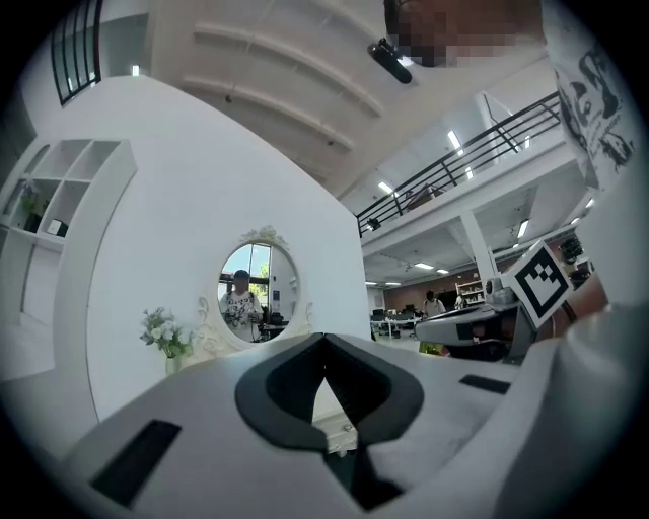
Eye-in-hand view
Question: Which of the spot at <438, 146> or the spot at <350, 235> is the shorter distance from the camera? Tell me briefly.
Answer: That's the spot at <350, 235>.

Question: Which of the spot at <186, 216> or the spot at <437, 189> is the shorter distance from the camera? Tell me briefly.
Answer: That's the spot at <186, 216>.

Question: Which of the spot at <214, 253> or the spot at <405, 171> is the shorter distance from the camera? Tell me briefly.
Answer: That's the spot at <214, 253>.

